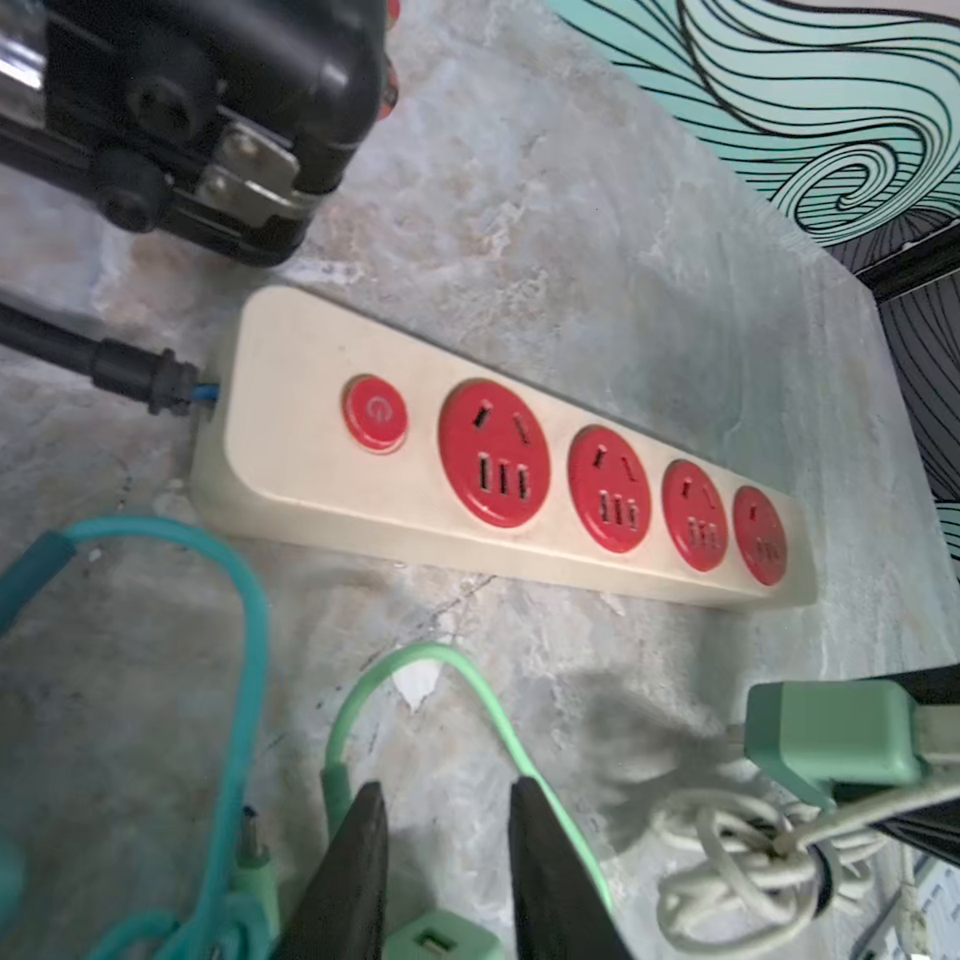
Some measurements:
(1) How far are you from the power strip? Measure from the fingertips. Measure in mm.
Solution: 75 millimeters.
